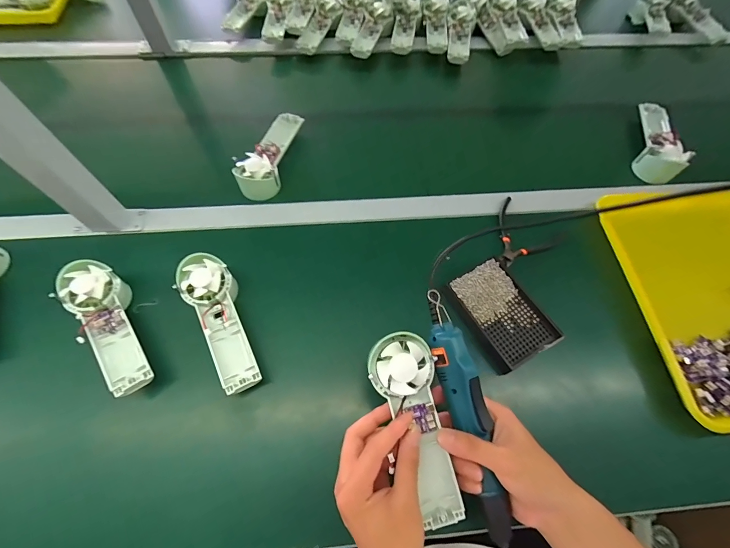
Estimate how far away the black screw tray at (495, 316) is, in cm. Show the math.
Edge pixels: (473, 268), (532, 357)
Physical span ≈ 14.2 cm
Span in pixels = √((532 - 473)² + (357 - 268)²) = 107 px
Focal length ≈ 340 px
Distance from the camera = focal length · physical span / span in pixels = 340 · 14.2 / 107 = 45.1 cm
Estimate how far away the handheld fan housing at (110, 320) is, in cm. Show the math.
Edge pixels: (75, 260), (146, 385)
Physical span ≈ 17.2 cm
Span in pixels = √((146 - 75)² + (385 - 260)²) = 144 px
Distance from the camera = focal length · physical span / span in pixels = 340 · 17.2 / 144 = 40.6 cm
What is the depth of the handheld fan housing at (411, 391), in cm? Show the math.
Edge pixels: (387, 335), (456, 523)
Physical span ≈ 19.2 cm
Span in pixels = √((456 - 387)² + (523 - 335)²) = 200 px
Distance from the camera = focal length · physical span / span in pixels = 340 · 19.2 / 200 = 32.6 cm
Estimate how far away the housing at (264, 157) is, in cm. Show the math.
Edge pixels: (282, 113), (251, 200)
Physical span ≈ 15.3 cm
Span in pixels = √((282 - 251)² + (200 - 113)²) = 92 px
Distance from the camera = focal length · physical span / span in pixels = 340 · 15.3 / 92 = 56.5 cm
